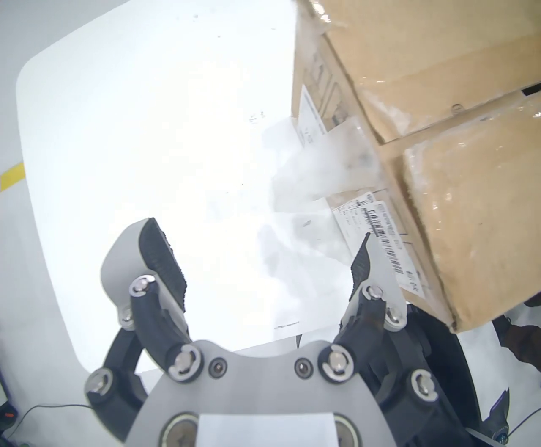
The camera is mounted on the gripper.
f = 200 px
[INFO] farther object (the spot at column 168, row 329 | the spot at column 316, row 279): the spot at column 316, row 279
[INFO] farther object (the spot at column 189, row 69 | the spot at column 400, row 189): the spot at column 189, row 69
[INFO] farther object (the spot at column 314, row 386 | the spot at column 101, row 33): the spot at column 101, row 33
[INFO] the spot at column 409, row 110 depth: 0.109m
